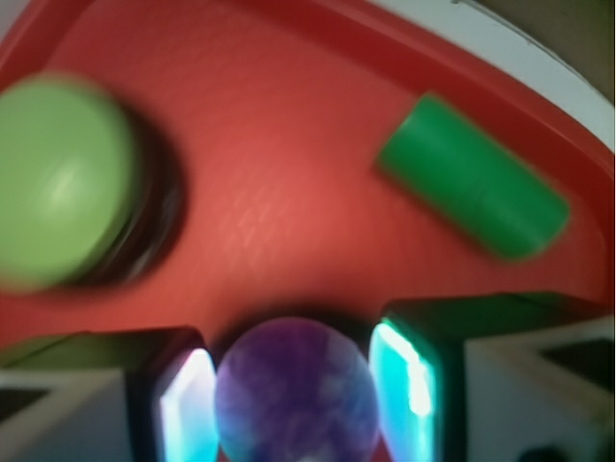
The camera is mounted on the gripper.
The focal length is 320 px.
Does the surface at [334, 257] fall at a range of less than 7 inches from the camera? Write 1 for yes and 0 for no. 1
The surface at [345, 313] is how far from the surface at [422, 92]? Give it in inches. roughly 3.9 inches
What distance separates the surface at [345, 313] from the camera? Give it in inches. roughly 5.1 inches
Guess how far the surface at [389, 57] is from the lens. Give it in inches. roughly 5.1 inches
I'd like the distance from the camera to the surface at [327, 286]. Give it in inches. roughly 5.1 inches
Say the depth of the surface at [592, 106]. Give it in inches. roughly 5.4 inches
